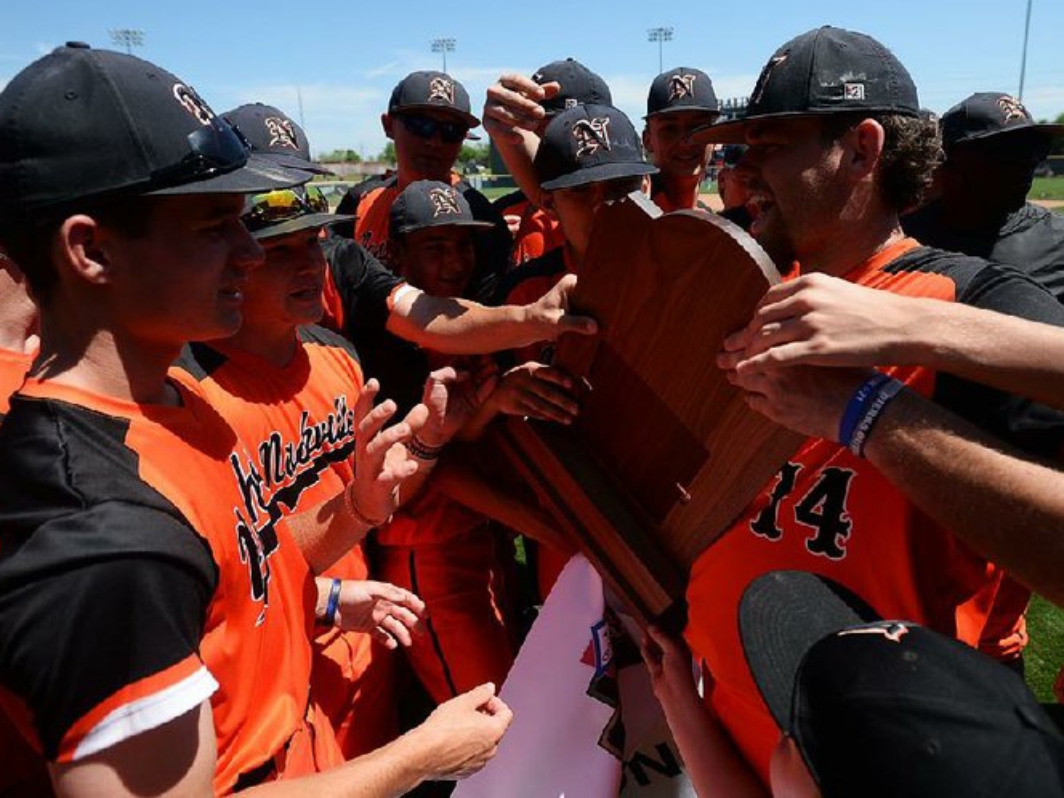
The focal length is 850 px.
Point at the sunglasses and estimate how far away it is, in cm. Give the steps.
Location: (205, 156)
Endpoints: (153, 185), (244, 137)
Apparent size = √((244 - 153)² + (185 - 137)²) = 103 px
Actual size ≈ 8.8 cm
Distance from the camera = focal length · actual size / apparent size = 850 · 8.8 / 103 = 72.6 cm
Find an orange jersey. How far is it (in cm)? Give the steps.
Location: (869, 510)
Endpoints: (725, 721), (1023, 279)
Apparent size = √((1023 - 725)² + (721 - 279)²) = 533 px
Actual size ≈ 54.7 cm
Distance from the camera = focal length · actual size / apparent size = 850 · 54.7 / 533 = 87.2 cm
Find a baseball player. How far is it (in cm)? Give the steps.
Location: (827, 489)
Endpoints: (763, 771), (859, 34)
Apparent size = √((859 - 763)² + (771 - 34)²) = 743 px
Actual size ≈ 80.8 cm
Distance from the camera = focal length · actual size / apparent size = 850 · 80.8 / 743 = 92.4 cm
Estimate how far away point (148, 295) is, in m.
0.72
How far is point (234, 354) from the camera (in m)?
1.18
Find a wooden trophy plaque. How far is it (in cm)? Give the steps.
Location: (654, 404)
Endpoints: (632, 609), (677, 212)
Apparent size = √((677 - 632)² + (609 - 212)²) = 400 px
Actual size ≈ 38.4 cm
Distance from the camera = focal length · actual size / apparent size = 850 · 38.4 / 400 = 81.6 cm
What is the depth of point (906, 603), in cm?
85.0
